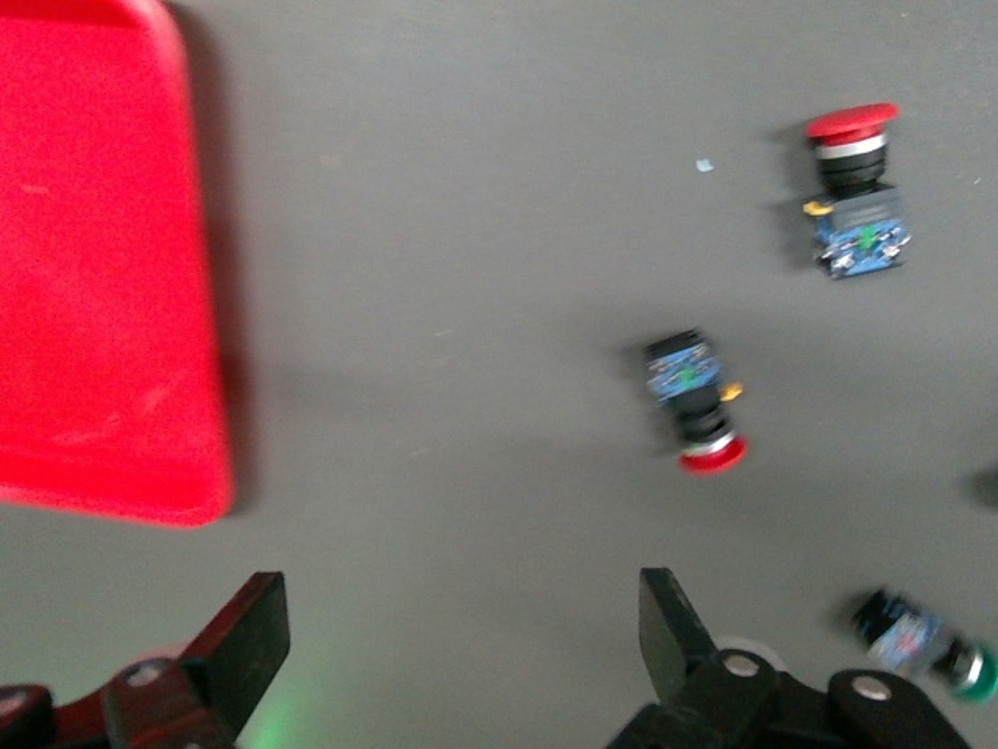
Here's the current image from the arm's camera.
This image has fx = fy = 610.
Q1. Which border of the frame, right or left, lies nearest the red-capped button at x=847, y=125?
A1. Right

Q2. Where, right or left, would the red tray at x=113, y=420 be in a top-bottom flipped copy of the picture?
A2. Left

